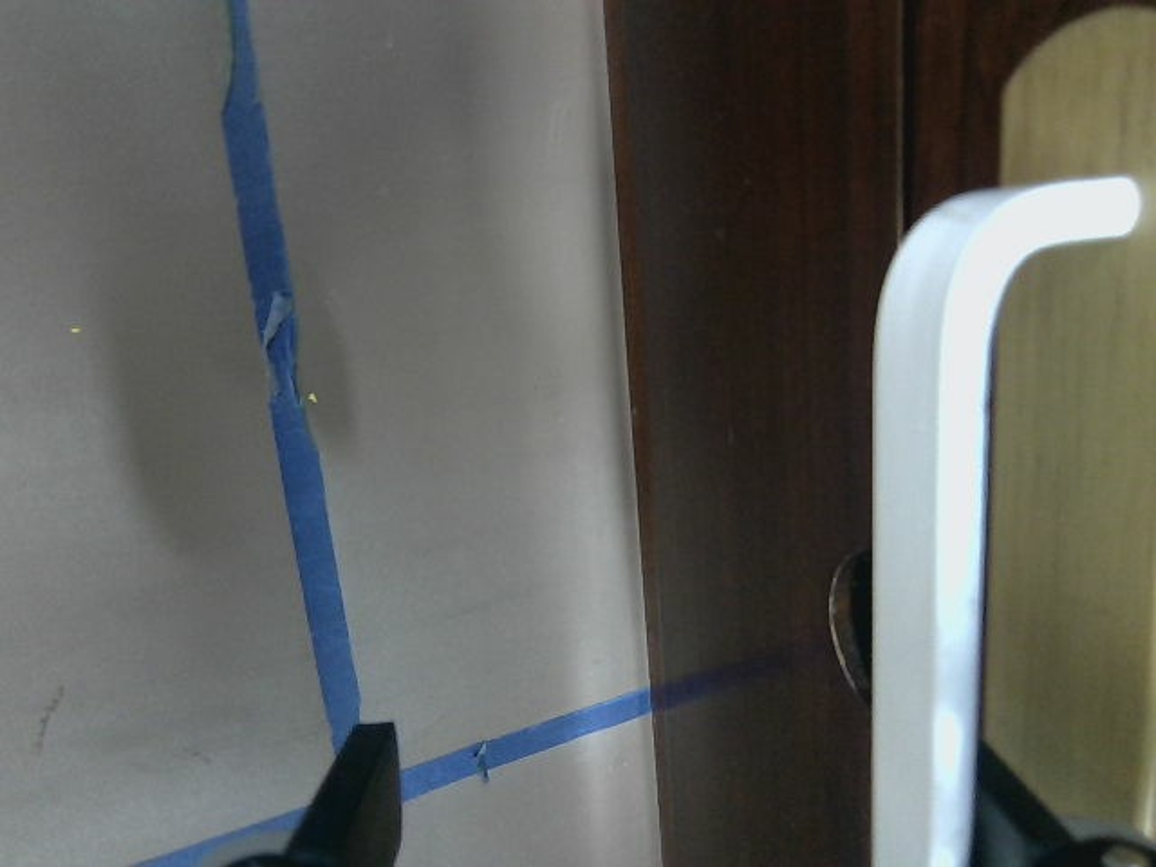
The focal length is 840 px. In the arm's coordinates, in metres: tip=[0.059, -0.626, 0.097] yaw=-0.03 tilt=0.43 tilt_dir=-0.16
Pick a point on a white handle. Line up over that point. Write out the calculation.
White handle: pixel (940, 544)
Where the gripper would land: (482, 578)
Error right in the image ≈ 0.018 m
Error up in the image ≈ 0.050 m
Image right, in the arm's axes = (cos(yaw), sin(yaw)) = (cos(-0.03), sin(-0.03)) = (1.000, -0.030)
Image up, in the arm's axes = (-sin(yaw), cos(yaw)) = (0.030, 1.000)
Move = error right * image right + error up * image up = 0.018 * (1.000, -0.030) + 0.050 * (0.030, 1.000) = (0.019, 0.049) m
New position = tip + move = (0.059, -0.626) + (0.019, 0.049) = (0.078, -0.577) m
Length of the move = sqrt(0.019^2 + 0.049^2) = 0.053 m
Already lined up (within 0.02 m)? 0.053 >= 0.02, so no
